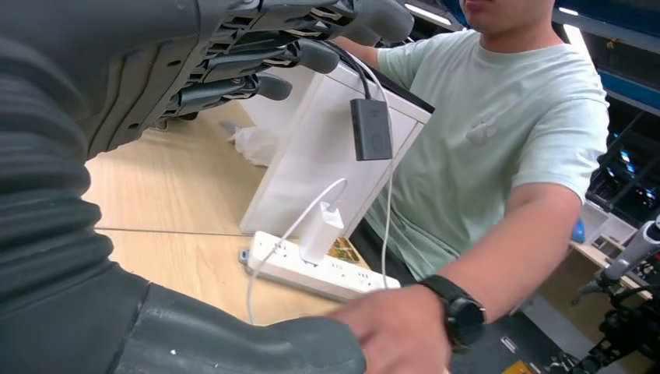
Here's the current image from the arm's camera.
range to the white charger (cm):
45.2
